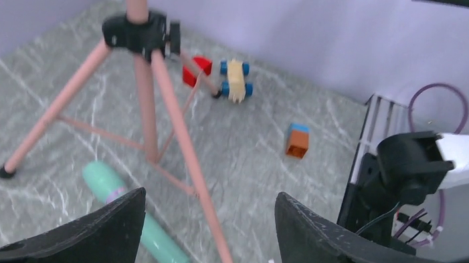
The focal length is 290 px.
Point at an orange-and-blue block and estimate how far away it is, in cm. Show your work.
Pixel: (298, 133)
Edge pixels: (296, 157), (300, 124)
Span in the image = sqrt((300 - 296)^2 + (157 - 124)^2) = 33 px
Real span: about 6.3 cm
Depth = focal length * real span / span in the image = 290 * 6.3 / 33 = 55.4 cm
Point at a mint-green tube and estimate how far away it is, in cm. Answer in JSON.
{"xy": [106, 185], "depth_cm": 40.6}
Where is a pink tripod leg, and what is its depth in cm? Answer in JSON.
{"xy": [158, 63], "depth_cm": 26.4}
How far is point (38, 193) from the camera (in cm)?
42.3
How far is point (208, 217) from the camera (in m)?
0.331
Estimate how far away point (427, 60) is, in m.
0.560
